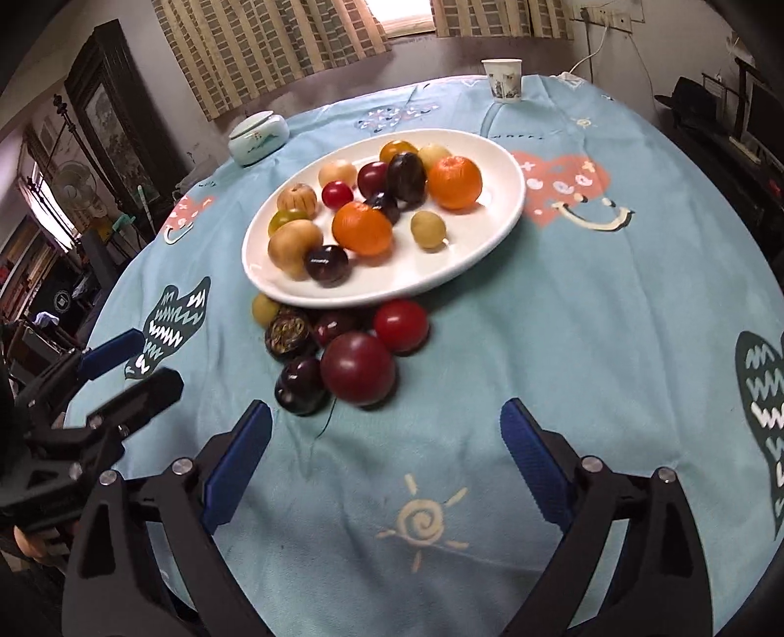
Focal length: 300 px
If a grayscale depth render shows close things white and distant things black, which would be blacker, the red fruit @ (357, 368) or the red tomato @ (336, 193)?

the red tomato

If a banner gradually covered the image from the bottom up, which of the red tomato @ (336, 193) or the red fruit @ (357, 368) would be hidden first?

the red fruit

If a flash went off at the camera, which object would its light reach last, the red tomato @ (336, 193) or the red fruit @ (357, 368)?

the red tomato

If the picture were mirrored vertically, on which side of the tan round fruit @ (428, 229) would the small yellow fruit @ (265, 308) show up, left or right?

left

